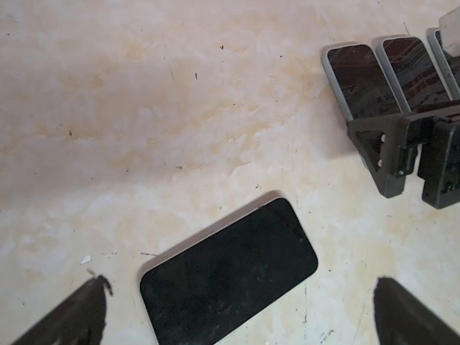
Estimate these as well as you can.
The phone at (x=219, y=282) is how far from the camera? The camera is 23.4 cm from the phone at (x=219, y=282).
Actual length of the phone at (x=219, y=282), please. close to 14.5 cm
